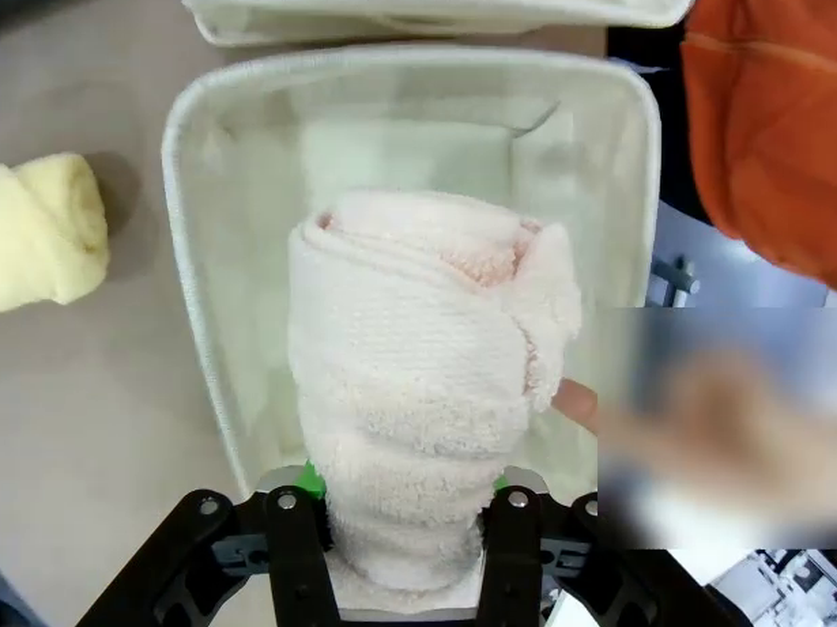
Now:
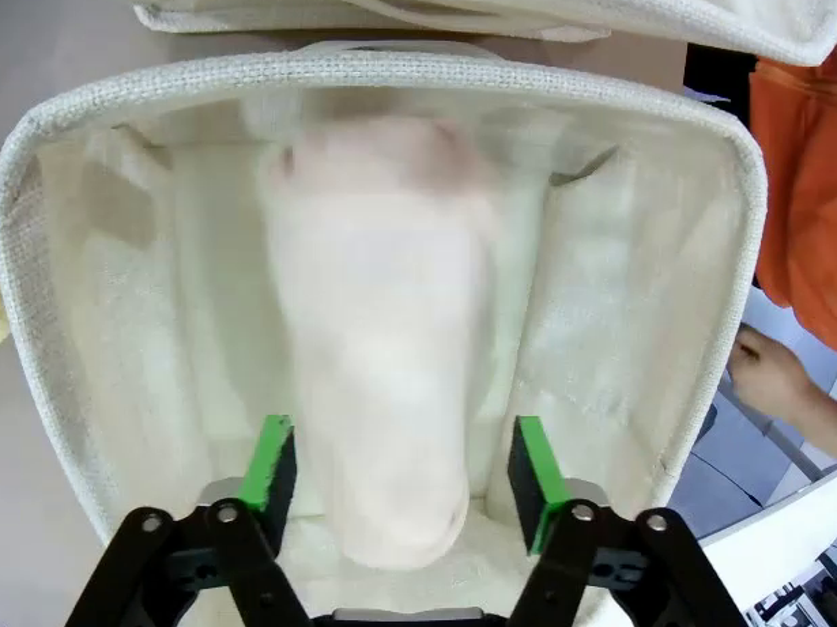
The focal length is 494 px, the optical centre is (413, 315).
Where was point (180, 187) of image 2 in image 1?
[240, 161]
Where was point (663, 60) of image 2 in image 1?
[594, 39]
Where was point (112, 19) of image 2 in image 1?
[177, 36]
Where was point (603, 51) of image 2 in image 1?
[545, 37]
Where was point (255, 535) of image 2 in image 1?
on the gripper
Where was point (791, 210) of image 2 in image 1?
[726, 150]
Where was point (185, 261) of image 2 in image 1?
[245, 218]
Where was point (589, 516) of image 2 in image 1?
on the gripper
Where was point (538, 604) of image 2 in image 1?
on the gripper
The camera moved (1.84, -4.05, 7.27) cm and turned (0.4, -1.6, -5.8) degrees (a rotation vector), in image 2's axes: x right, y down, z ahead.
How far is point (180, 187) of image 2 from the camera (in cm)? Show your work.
In image 1: (240, 161)
Lens distortion: too large to triangulate
Estimated depth ≈ 19.4 cm
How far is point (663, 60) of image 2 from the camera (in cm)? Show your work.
In image 1: (594, 39)
Lens distortion: too large to triangulate
Estimated depth ≈ 22.0 cm
